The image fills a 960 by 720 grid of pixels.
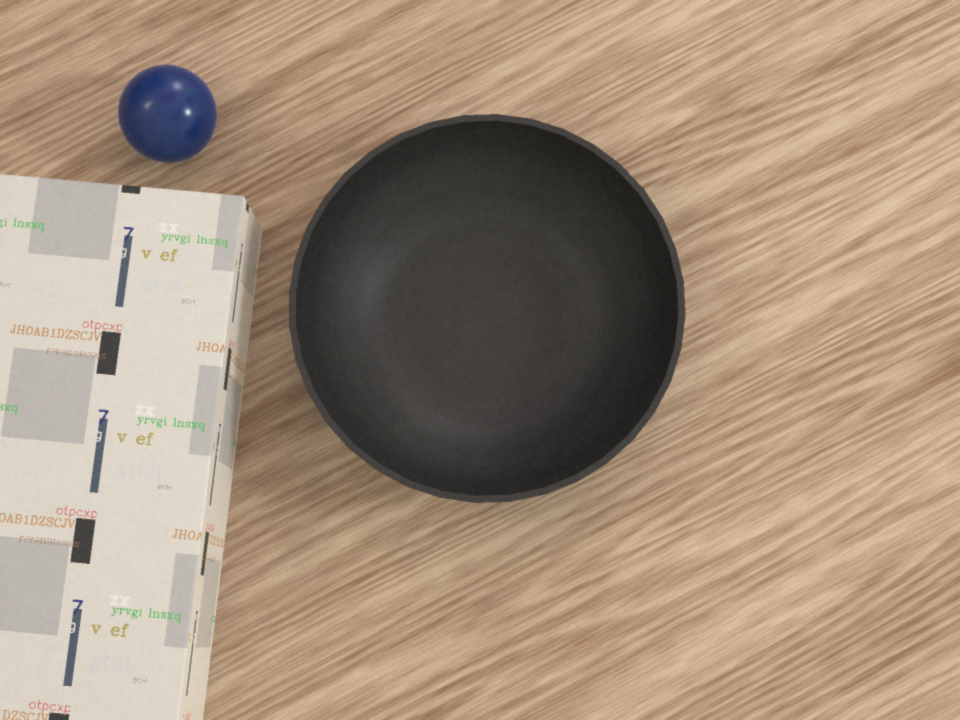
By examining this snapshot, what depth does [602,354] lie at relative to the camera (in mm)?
708

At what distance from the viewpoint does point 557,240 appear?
720mm

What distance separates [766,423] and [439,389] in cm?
14.8

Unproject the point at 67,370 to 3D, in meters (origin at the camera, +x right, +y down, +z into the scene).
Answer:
(-0.172, 0.004, 0.660)

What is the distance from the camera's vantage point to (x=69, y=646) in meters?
0.641

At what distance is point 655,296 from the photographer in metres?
0.693

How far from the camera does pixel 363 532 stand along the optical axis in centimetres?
70.5

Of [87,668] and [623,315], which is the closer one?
[87,668]

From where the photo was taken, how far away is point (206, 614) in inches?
26.64

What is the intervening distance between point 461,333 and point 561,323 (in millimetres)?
45

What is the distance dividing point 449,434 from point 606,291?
3.76 inches

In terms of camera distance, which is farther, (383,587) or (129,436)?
(383,587)

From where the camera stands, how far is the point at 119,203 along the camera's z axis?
2.205 feet

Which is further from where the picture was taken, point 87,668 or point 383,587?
point 383,587

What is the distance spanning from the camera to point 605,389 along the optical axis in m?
0.700

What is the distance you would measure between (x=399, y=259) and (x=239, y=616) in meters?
0.175

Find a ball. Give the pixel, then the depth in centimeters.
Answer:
(167, 113), 69.5 centimeters

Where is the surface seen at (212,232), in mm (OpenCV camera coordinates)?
(-113, -54, 670)
